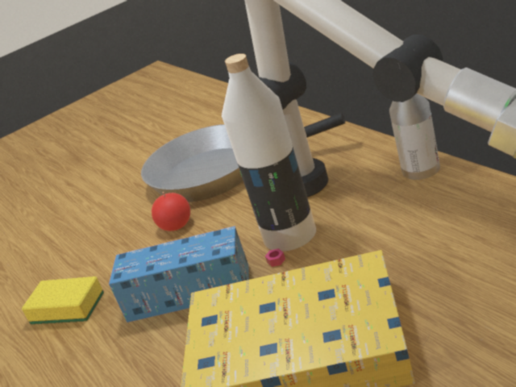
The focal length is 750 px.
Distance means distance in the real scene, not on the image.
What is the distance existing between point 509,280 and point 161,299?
0.492 metres

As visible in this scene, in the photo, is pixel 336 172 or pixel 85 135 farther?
pixel 85 135

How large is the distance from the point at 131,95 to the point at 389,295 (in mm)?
1204

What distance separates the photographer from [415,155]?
122.8cm

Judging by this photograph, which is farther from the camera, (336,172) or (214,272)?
(336,172)

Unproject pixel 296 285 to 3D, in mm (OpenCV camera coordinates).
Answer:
(51, 124, 1009)

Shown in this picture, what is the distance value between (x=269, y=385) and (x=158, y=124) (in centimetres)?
98.4

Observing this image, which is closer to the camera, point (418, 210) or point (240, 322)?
point (240, 322)

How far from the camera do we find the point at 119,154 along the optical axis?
5.481 feet

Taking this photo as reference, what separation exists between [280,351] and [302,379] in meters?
0.047

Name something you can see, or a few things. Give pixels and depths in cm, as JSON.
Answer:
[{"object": "pan", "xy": [205, 162], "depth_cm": 151.3}, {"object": "bottle", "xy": [415, 138], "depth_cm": 121.1}]

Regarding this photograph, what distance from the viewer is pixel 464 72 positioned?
972 millimetres

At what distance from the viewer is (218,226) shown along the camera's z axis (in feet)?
4.259

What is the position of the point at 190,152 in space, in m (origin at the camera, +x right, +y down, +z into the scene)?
(-0.139, -0.084, 1.552)

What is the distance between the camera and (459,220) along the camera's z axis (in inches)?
44.38

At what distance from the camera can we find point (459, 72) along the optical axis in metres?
0.972

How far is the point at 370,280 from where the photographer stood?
97.7cm

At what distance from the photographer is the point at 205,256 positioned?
1.091 metres
